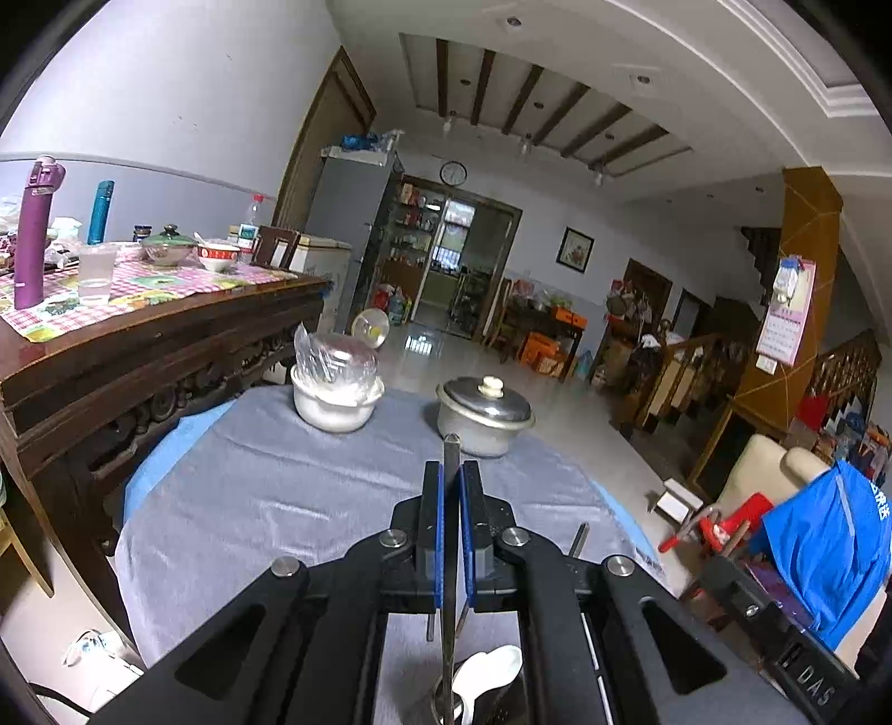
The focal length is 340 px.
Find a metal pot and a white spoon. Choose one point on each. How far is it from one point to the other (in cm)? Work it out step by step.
Metal pot: pixel (481, 411), depth ≈ 64.6 cm
White spoon: pixel (484, 670), depth ≈ 17.0 cm
Difference across the image ≈ 14.6 cm
Depth difference = 64.6 - 17.0 = 47.6 cm
Total distance = √(difference across the image² + depth difference²) = √(14.6² + 47.6²) = 49.8 cm
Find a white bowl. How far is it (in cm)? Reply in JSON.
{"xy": [326, 416], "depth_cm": 57.1}
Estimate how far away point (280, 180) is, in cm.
198.3
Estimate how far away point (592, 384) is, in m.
4.671
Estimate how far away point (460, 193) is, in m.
4.189
